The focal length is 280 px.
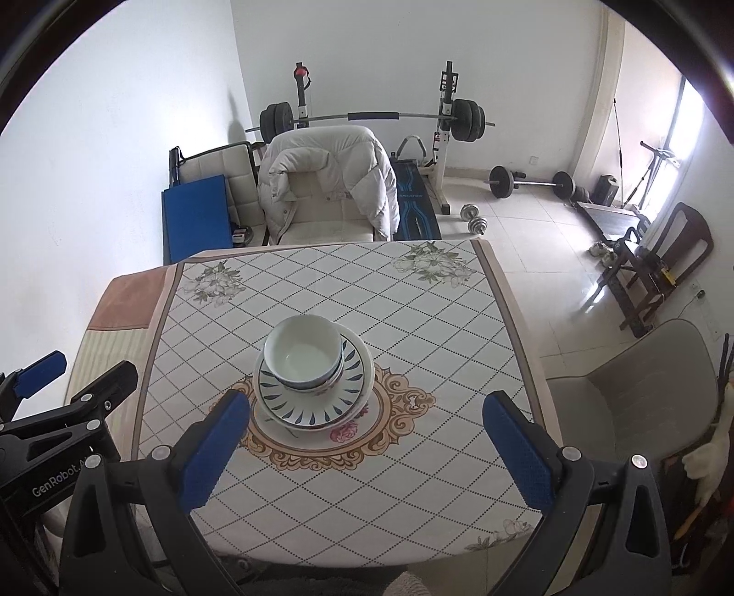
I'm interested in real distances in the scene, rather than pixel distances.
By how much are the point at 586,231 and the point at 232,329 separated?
8.662 feet

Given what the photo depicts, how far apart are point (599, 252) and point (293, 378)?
7.688ft

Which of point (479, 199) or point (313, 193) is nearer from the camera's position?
point (313, 193)

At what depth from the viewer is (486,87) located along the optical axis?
59.49 inches

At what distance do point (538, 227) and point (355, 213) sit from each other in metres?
1.552

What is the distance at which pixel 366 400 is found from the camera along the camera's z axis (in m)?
0.425

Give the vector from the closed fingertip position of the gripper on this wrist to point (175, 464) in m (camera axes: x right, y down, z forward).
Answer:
(-0.060, 0.011, -0.065)

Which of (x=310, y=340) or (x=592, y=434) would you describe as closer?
(x=310, y=340)

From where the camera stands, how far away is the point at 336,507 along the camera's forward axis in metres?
0.356

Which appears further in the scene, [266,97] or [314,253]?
[266,97]

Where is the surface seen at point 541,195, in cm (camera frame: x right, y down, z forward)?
(165.2, -107.9, 211.1)

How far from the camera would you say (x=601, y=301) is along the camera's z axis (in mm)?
1408

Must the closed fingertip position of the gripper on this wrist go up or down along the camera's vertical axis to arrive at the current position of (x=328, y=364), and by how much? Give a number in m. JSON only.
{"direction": "down", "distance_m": 0.045}

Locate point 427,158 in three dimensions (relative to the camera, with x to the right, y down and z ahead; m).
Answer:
(0.494, -1.202, 1.959)

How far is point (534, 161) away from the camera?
6.571 feet

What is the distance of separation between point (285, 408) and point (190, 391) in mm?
218

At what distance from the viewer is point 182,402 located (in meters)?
0.451

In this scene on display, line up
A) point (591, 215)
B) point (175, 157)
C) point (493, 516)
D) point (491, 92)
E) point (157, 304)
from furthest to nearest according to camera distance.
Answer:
point (591, 215) → point (491, 92) → point (175, 157) → point (157, 304) → point (493, 516)

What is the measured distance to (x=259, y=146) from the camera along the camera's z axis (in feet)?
5.286

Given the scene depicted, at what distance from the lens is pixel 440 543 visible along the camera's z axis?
0.311 metres

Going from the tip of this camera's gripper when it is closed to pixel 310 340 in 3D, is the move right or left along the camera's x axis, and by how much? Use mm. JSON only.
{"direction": "left", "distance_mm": 85}

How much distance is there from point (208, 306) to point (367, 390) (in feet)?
1.379

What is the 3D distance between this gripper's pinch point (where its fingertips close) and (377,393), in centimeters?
35.1

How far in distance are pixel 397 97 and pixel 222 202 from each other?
1513 mm

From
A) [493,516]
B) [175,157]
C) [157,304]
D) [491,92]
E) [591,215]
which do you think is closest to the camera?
[493,516]

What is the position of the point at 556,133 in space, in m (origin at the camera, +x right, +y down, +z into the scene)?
(1.713, -1.594, 1.716)

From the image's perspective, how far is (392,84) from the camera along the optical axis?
5.050ft
